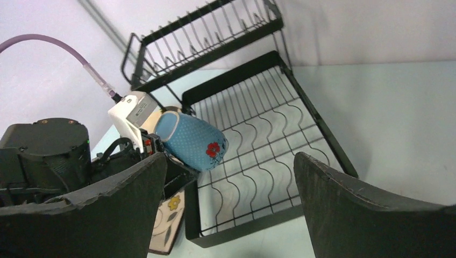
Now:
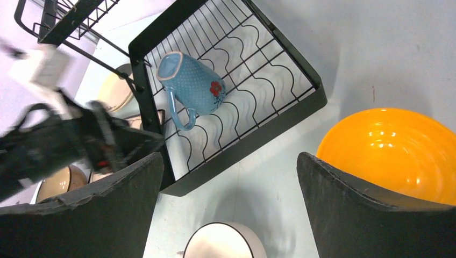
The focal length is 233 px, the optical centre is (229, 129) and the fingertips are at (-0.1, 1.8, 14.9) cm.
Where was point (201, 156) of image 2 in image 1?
[230, 213]
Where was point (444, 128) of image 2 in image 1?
out of view
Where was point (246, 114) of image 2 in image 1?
[280, 185]
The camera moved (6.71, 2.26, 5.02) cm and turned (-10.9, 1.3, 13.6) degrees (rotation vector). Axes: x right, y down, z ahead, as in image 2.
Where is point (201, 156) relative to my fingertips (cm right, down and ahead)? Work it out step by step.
Match in image 1: (230, 213)
Lens distortion: small
With the camera's turn undone = (230, 213) rotated by (10.9, -1.3, -13.6) degrees = (239, 164)
Disparity in x = 239 − 201 = 38 px
Pixels from centre = 239 − 229 = 10 px
Depth = (focal length × move right − pixels from centre × move ahead) / disparity = (233 × 6.71 − 10 × 5.02) / 38 = (1563.43 − 50.2) / 38 = 1513.23 / 38 = 39.8 cm
Right of the camera ≈ -4.9 cm
Down from the camera ≈ 4.7 cm
From the fingertips = (right, down, depth) − fingertips = (-4.9, 4.7, 39.8) − (-0.1, 1.8, 14.9) = (-4.8, 2.9, 24.9) cm
Between the fingers? no
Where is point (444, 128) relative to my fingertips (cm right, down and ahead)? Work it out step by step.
Match in image 1: out of view, so can't triangulate
Estimated depth ≈ 20.2 cm
Right of the camera ≈ 18.9 cm
Down from the camera ≈ -0.1 cm
From the fingertips = (right, down, depth) − fingertips = (18.9, -0.1, 20.2) − (-0.1, 1.8, 14.9) = (19.0, -1.9, 5.3) cm
Between the fingers? no
